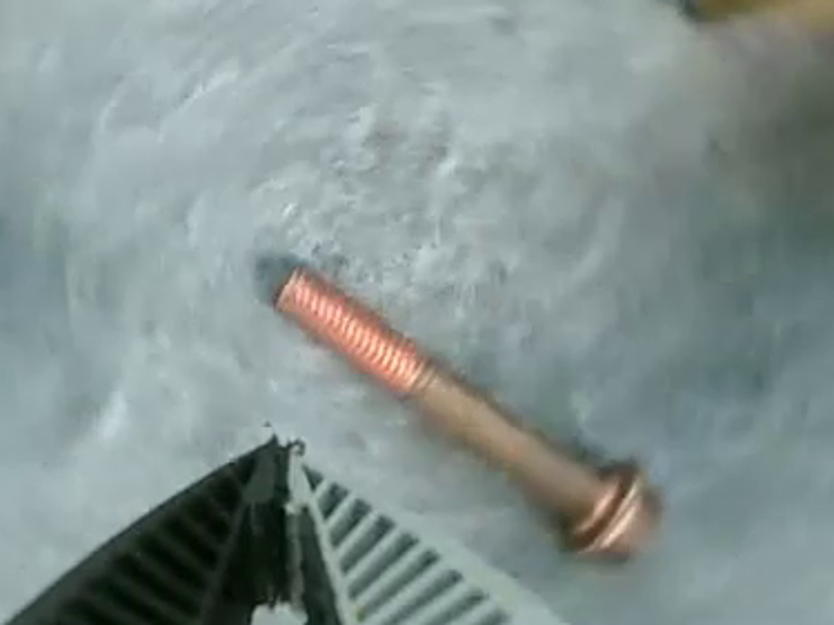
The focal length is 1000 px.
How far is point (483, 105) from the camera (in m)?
0.178
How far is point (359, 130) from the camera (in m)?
0.177
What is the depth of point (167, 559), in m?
0.109
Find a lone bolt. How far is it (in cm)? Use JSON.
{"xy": [457, 410], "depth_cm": 17.9}
